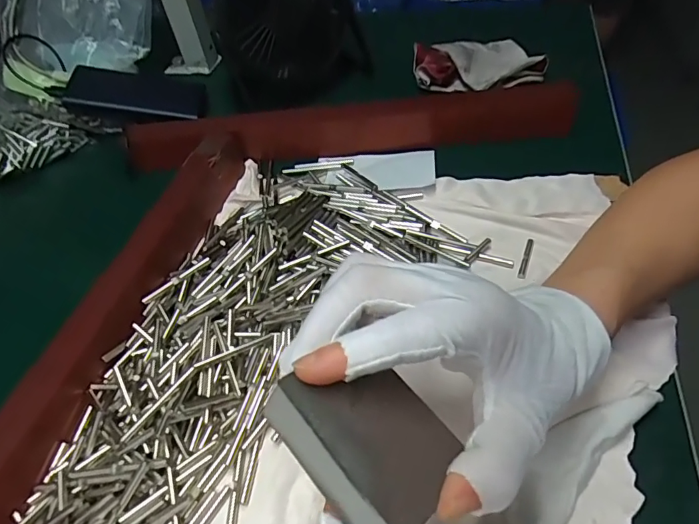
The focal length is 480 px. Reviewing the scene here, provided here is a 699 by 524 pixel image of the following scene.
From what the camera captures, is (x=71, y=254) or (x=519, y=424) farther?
(x=71, y=254)

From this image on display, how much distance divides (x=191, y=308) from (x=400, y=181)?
0.629 feet

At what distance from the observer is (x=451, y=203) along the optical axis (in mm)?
380

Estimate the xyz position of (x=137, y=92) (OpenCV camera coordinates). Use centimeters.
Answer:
(-22.3, -17.9, 50.6)

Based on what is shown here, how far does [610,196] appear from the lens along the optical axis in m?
0.37

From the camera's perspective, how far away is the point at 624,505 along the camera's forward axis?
0.776ft

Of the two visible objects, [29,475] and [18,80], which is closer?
[29,475]

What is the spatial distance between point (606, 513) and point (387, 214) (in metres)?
0.23

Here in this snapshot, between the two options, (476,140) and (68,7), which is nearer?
(476,140)

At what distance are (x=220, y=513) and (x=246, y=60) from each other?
380mm

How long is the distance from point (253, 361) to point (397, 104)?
25.3cm

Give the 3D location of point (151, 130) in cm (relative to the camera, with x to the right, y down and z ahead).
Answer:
(-17.7, -11.8, 42.8)

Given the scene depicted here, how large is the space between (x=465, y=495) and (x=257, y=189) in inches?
12.47

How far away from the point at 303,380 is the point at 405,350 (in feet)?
0.13

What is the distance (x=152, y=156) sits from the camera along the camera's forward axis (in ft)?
1.45

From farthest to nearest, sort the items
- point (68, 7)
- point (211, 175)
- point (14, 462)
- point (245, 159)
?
1. point (68, 7)
2. point (245, 159)
3. point (211, 175)
4. point (14, 462)

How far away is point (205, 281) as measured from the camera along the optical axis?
0.34m

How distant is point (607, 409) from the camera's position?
25.8 cm

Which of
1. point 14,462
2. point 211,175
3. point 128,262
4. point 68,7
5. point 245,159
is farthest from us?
point 68,7

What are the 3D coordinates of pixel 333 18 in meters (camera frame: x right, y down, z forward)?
(-0.017, -0.252, 0.498)

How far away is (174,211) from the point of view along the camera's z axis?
0.37 meters

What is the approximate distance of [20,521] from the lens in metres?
0.25

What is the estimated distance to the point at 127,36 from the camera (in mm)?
529
